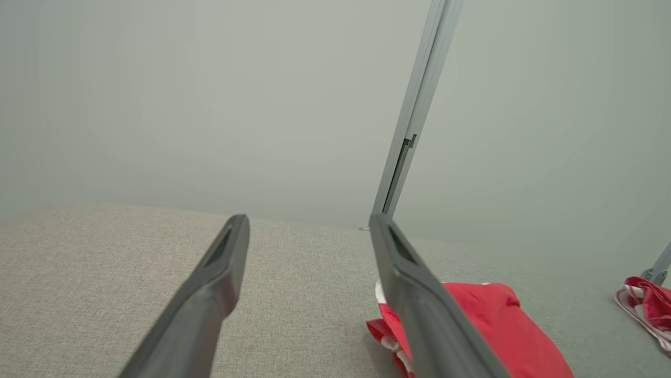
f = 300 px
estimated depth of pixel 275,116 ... 69.1cm
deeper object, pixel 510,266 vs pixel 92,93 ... pixel 92,93
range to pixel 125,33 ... 56.7cm
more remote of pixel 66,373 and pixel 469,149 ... pixel 469,149
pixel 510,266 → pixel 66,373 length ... 56.3cm
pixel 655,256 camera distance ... 104.9cm
